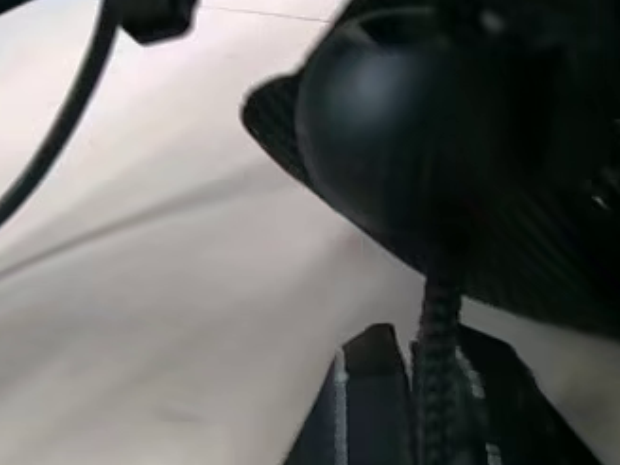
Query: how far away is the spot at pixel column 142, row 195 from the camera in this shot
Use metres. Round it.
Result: 0.22m
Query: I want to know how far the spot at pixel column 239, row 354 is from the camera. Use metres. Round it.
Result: 0.15m
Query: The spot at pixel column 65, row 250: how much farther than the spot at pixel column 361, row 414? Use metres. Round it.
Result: 0.14m
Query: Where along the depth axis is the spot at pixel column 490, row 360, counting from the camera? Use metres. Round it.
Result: 0.08m
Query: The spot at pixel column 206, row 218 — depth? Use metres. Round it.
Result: 0.20m
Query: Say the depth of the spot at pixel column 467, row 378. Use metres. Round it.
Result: 0.07m
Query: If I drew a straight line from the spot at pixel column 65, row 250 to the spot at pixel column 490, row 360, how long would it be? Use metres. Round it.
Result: 0.16m
